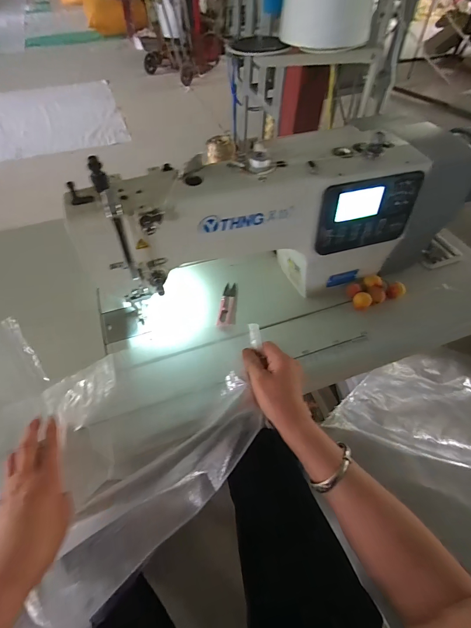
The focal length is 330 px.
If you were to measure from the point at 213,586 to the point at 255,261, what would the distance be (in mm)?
856

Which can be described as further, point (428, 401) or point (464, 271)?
point (428, 401)

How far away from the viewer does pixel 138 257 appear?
0.40m

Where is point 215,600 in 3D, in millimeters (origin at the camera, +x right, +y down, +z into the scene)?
(-53, 734, 874)

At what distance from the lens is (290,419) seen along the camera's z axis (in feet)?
1.30

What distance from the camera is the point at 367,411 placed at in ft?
2.47

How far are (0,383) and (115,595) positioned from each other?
0.31 metres

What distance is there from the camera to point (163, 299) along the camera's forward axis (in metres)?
0.57

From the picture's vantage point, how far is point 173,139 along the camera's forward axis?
95.33 inches

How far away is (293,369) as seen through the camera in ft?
1.40

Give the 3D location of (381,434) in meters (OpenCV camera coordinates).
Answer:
(0.308, 0.253, 0.716)

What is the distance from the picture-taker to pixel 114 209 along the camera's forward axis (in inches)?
13.01

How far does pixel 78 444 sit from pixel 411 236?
607mm

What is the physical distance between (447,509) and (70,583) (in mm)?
645

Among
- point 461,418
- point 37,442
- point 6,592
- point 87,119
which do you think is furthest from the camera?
point 87,119

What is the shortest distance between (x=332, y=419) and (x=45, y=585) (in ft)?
1.83

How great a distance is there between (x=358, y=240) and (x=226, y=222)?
0.654ft

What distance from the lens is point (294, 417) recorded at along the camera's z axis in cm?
40.0

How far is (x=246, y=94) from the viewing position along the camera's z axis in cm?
171.5

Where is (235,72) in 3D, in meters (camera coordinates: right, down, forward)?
(-0.001, -1.245, 1.691)

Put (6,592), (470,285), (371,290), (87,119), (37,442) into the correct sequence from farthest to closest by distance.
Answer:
1. (87,119)
2. (470,285)
3. (371,290)
4. (37,442)
5. (6,592)

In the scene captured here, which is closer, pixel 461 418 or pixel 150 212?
pixel 150 212
